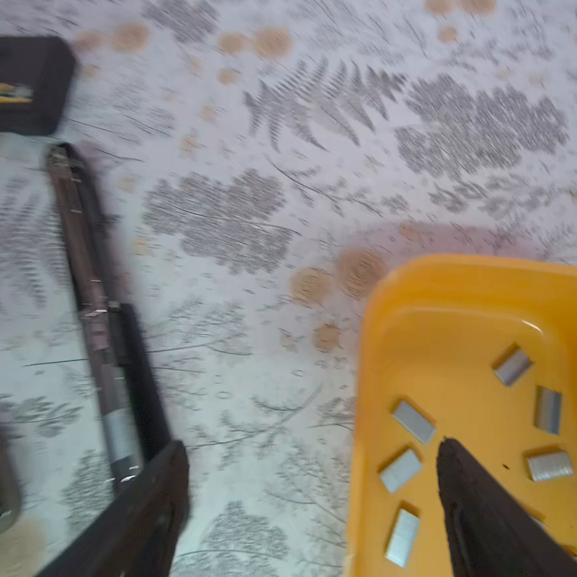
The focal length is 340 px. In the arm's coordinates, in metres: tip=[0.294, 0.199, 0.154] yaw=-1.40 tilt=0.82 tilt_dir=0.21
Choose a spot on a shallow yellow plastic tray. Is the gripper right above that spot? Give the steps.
Shallow yellow plastic tray: at (453, 307)
Where the gripper would land: (318, 423)
Offset right in the image ≈ 0.102 m
Offset up in the image ≈ 0.074 m
Image right, in the arm's axes = (cos(yaw), sin(yaw)) = (cos(-1.40), sin(-1.40)) = (0.170, -0.985)
Image up, in the arm's axes = (-sin(yaw), cos(yaw)) = (0.985, 0.170)
Move = offset right × image right + offset up × image up = 0.102 × (0.170, -0.985) + 0.074 × (0.985, 0.170) = (0.090, -0.088) m
Target = tip + move = (0.294, 0.199) + (0.090, -0.088) = (0.384, 0.111) m
Distance to move = √(0.090² + (-0.088)²) = 0.126 m
Lined up (within 0.02 m)? 0.126 ≥ 0.02, so no
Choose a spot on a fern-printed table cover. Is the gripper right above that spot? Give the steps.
Fern-printed table cover: at (316, 130)
Where the gripper would land: (318, 423)
Offset right in the image ≈ 0.002 m
Offset up in the image ≈ 0.230 m
Image right, in the arm's axes = (cos(yaw), sin(yaw)) = (cos(-1.40), sin(-1.40)) = (0.170, -0.985)
Image up, in the arm's axes = (-sin(yaw), cos(yaw)) = (0.985, 0.170)
Move = offset right × image right + offset up × image up = 0.002 × (0.170, -0.985) + 0.230 × (0.985, 0.170) = (0.227, 0.037) m
Target = tip + move = (0.294, 0.199) + (0.227, 0.037) = (0.521, 0.236) m
Distance to move = √(0.227² + 0.037²) = 0.230 m
Lined up (within 0.02 m)? 0.230 ≥ 0.02, so no
